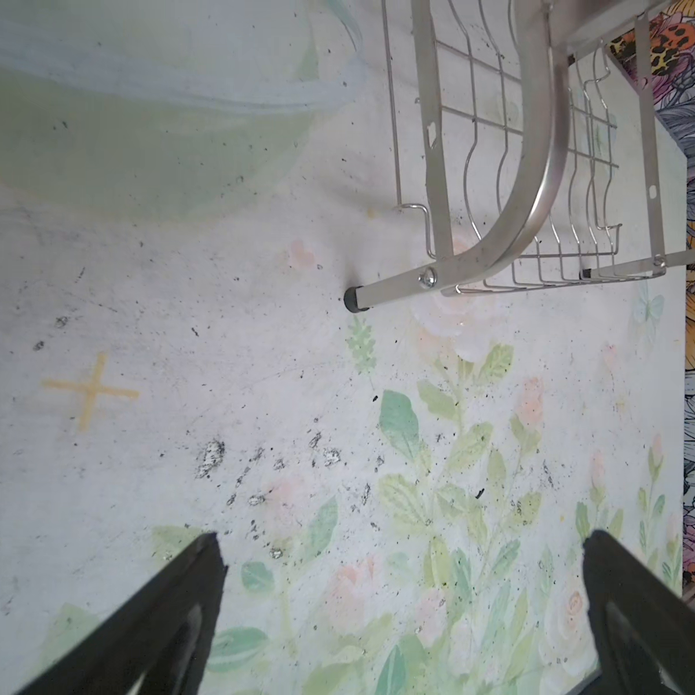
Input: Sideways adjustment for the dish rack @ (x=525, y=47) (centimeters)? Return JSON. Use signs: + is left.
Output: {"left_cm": -4.2}
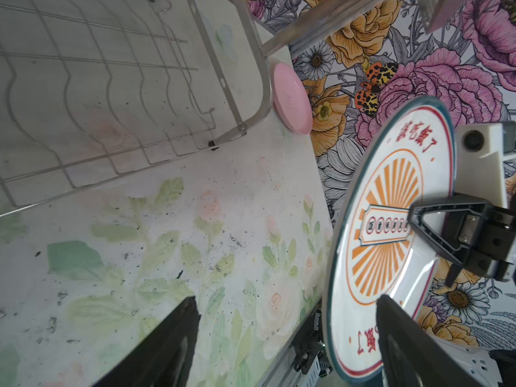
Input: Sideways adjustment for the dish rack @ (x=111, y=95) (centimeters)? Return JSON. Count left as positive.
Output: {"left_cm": 21.1}
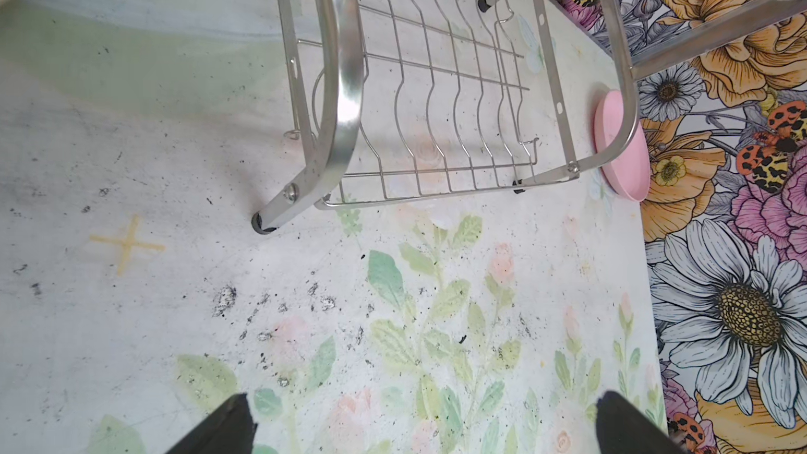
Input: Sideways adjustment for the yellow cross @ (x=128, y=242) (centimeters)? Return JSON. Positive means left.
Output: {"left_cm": 16.7}
